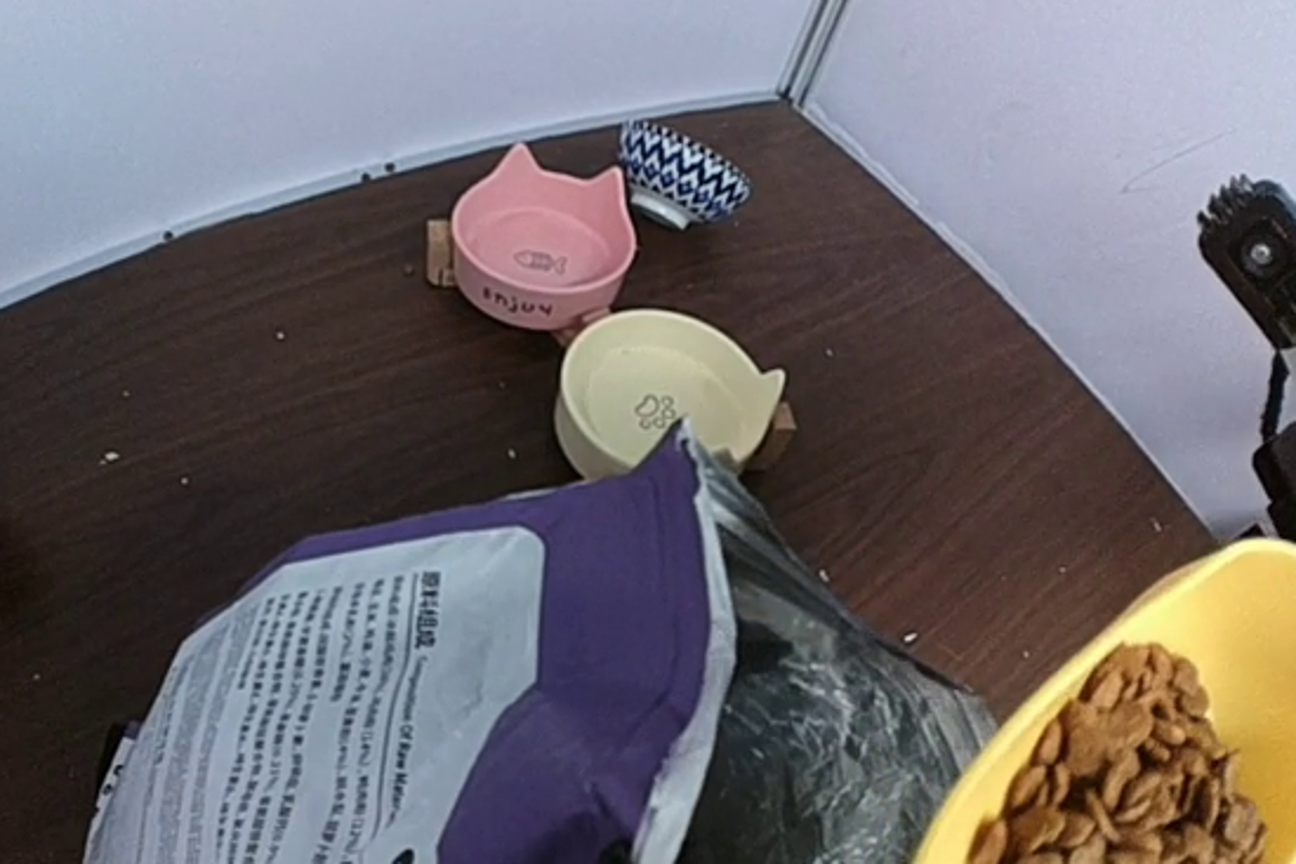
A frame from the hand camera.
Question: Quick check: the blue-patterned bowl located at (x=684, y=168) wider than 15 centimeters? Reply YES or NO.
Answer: NO.

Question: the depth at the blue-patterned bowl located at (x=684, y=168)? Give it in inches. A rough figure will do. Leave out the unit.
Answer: 22

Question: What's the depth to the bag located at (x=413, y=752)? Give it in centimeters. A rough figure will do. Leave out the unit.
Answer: 15

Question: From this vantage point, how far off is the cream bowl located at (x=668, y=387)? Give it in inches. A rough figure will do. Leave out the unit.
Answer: 20

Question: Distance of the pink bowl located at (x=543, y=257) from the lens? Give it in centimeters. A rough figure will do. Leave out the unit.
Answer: 54

